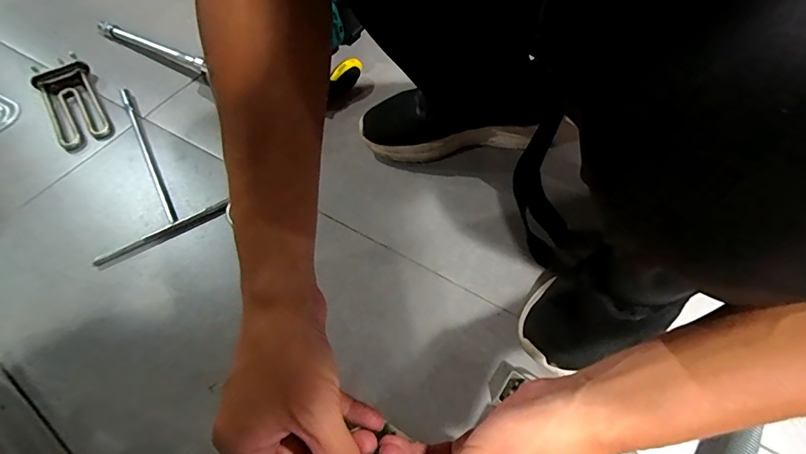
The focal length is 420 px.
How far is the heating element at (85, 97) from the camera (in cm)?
61.5
